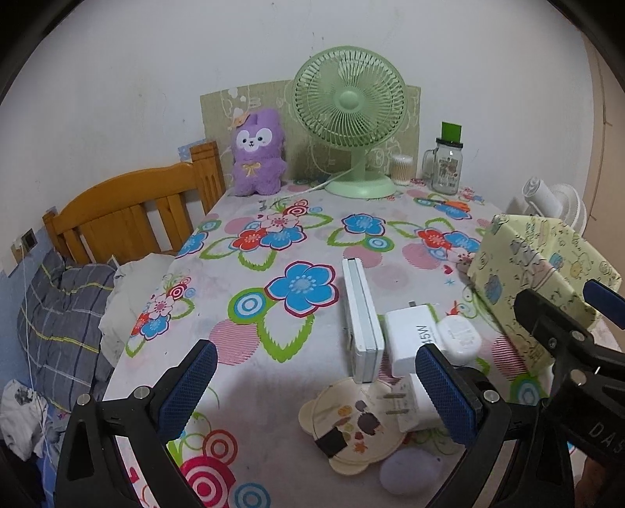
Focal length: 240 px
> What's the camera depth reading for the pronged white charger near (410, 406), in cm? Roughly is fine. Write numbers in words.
Fourteen centimetres.
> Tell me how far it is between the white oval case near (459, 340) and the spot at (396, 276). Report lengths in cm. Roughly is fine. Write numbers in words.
Twelve centimetres.
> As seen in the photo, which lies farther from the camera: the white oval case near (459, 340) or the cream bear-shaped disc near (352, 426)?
The white oval case.
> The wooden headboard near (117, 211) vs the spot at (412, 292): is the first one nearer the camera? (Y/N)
N.
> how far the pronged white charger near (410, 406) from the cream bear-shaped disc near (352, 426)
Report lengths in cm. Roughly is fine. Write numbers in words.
Four centimetres.
